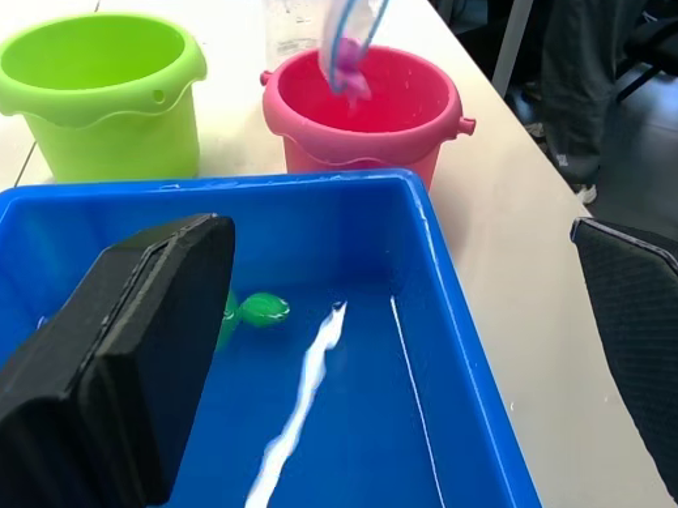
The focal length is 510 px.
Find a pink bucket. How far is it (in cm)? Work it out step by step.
Location: (391, 142)
Opposite edges: (263, 101), (474, 125)
Span in the image = sqrt((474 - 263)^2 + (125 - 101)^2) = 212 px
True span ≈ 11.3 cm
Distance from the camera = focal length * true span / span in the image = 510 * 11.3 / 212 = 27.2 cm
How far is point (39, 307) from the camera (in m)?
0.225
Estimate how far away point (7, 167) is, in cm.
33.7
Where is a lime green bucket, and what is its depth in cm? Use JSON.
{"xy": [97, 97], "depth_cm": 25.8}
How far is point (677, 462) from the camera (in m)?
0.069
